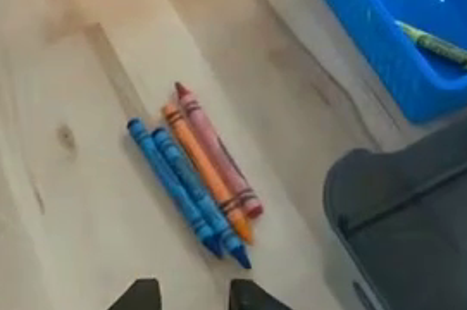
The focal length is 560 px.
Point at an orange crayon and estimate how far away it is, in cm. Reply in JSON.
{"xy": [211, 176], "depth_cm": 29.0}
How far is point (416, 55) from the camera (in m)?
0.240
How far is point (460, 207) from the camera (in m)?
0.269
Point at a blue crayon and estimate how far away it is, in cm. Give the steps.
Location: (173, 152)
Endpoints: (156, 130), (248, 267)
Size in pixels = √((248 − 156)² + (267 − 130)²) = 165 px
True size ≈ 8.9 cm
Distance = focal length × true size ÷ size in pixels = 560 × 8.9 ÷ 165 = 30.2 cm
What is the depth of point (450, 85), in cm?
23.2
